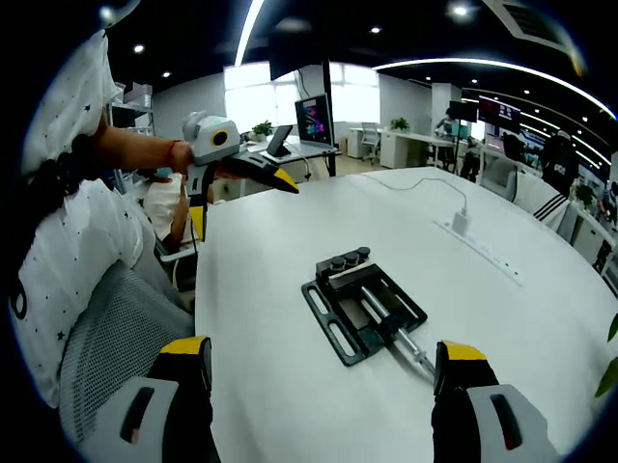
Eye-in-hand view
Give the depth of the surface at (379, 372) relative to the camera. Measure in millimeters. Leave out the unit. 202
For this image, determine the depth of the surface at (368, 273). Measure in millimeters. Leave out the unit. 280
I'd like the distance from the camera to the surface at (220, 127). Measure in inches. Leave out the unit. 9.0
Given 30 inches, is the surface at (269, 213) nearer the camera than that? yes
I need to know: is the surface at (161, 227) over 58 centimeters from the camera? yes
